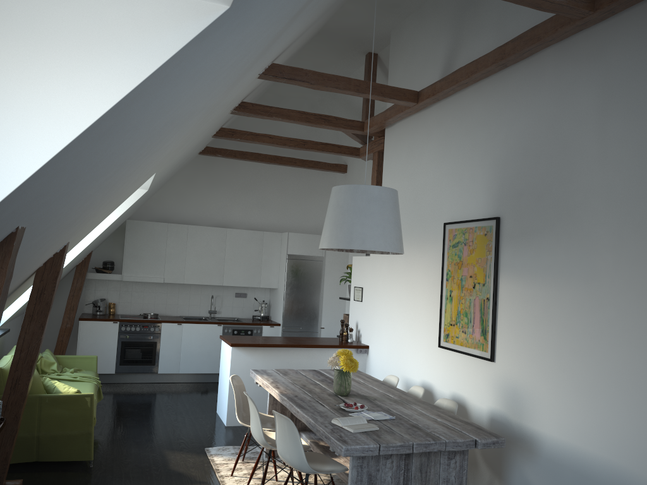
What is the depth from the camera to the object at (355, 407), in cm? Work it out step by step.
Edge pixels: (339, 406), (367, 406)
Actual span across the view ≈ 20.4 cm
Span in pixels = 367 − 339 = 28 px
Focal length ≈ 560 px
Distance from the camera = focal length × actual span / span in pixels = 560 × 20.4 / 28 = 408.0 cm
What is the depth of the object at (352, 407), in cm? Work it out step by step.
Edge pixels: (340, 406), (367, 406)
Actual span across the view ≈ 19.5 cm
Span in pixels = 367 − 340 = 27 px
Distance from the camera = focal length × actual span / span in pixels = 560 × 19.5 / 27 = 404.4 cm
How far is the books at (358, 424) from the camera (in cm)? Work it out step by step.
Edge pixels: (331, 421), (378, 428)
Actual span across the view ≈ 31.0 cm
Span in pixels = √((378 − 331)² + (428 − 421)²) = 48 px
Distance from the camera = focal length × actual span / span in pixels = 560 × 31.0 / 48 = 361.7 cm
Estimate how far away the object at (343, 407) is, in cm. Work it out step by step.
Edge pixels: (339, 405), (360, 408)
Actual span across the view ≈ 15.6 cm
Span in pixels = √((360 − 339)² + (408 − 405)²) = 21 px
Distance from the camera = focal length × actual span / span in pixels = 560 × 15.6 / 21 = 416.0 cm
